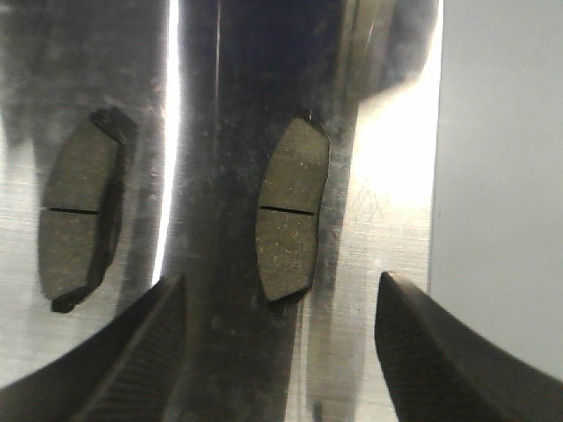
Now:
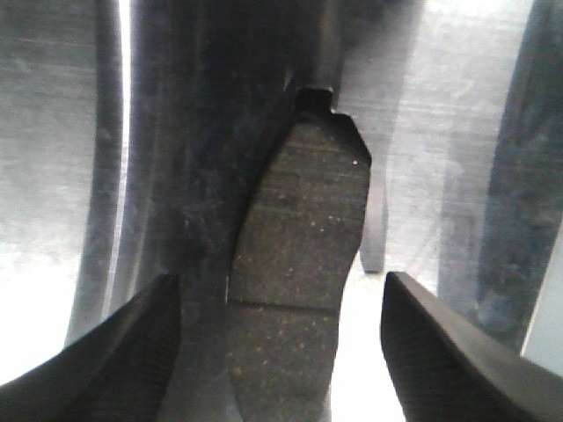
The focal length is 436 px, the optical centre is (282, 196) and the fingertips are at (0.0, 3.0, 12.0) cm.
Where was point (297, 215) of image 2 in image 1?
[294, 159]
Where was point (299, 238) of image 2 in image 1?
[295, 171]
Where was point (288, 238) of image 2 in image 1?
[289, 171]
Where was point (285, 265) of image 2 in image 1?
[287, 186]
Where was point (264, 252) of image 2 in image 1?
[277, 179]
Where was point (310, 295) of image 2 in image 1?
[301, 203]
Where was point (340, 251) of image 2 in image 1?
[315, 179]
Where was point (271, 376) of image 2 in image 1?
[279, 254]
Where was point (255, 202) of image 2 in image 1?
[274, 153]
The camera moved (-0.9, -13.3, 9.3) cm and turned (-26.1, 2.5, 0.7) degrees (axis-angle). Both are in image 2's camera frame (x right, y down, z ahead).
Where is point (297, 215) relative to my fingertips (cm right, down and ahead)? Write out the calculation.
Same point in image 1: (294, 159)
Lens distortion: small
Corrected for the turn = (294, 159) rotated by (26.1, -2.5, -0.7) degrees = (273, -66)
Parallax in y = -66 - 215 = -281 px
Pixels from centre = -66 - 196 = -262 px
Depth = (focal length * move down - pixels from centre * move ahead) / parallax = (436 * (-13.3) - (-262) * 9.3) / (-281) = (-5798.8 - (-2436.6)) / (-281) = -3362.2 / (-281) = 12.0 cm
Right of the camera = (x - centre x) * depth / focal length = (297 - 282) * 12.0 / 436 = 0.4 cm
Down from the camera = (y - centre y) * depth / focal length = (215 - 196) * 12.0 / 436 = 0.5 cm
Offset = (right, down, depth) - fingertips = (0.4, 0.5, 12.0) - (0.0, 3.0, 12.0) = (0.4, -2.5, 0.0) cm
Between the fingers? no
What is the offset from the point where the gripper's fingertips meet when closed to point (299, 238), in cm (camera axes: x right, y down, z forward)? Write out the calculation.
Same point in image 1: (295, 171)
Lens distortion: small
Corrected for the turn = (295, 171) rotated by (26.1, -2.5, -0.7) degrees = (274, -50)
Parallax in y = -50 - 238 = -288 px
Pixels from centre = -50 - 196 = -246 px
Depth = (focal length * move down - pixels from centre * move ahead) / parallax = (436 * (-13.3) - (-246) * 9.3) / (-288) = (-5798.8 - (-2287.8)) / (-288) = -3511 / (-288) = 12.2 cm
Right of the camera = (x - centre x) * depth / focal length = (299 - 282) * 12.2 / 436 = 0.5 cm
Down from the camera = (y - centre y) * depth / focal length = (238 - 196) * 12.2 / 436 = 1.2 cm
Offset = (right, down, depth) - fingertips = (0.5, 1.2, 12.2) - (0.0, 3.0, 12.0) = (0.5, -1.8, 0.2) cm
Between the fingers? maybe
